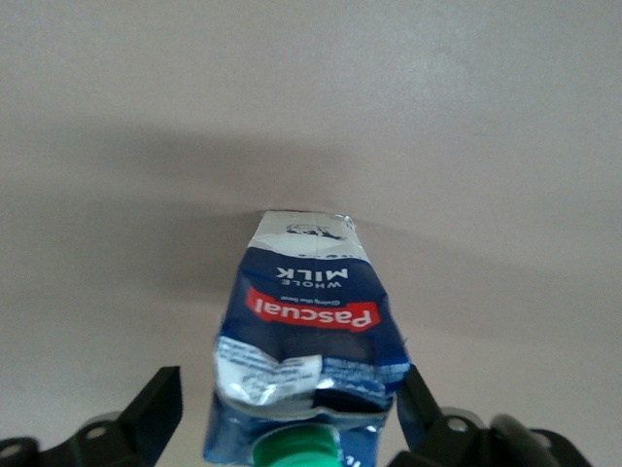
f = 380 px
Looking through the camera, the spot at (135, 432) is about 0.113 meters away.
Looking through the camera, the spot at (247, 279) is about 0.172 meters away.
Looking through the camera, the spot at (83, 70) is about 0.280 meters away.
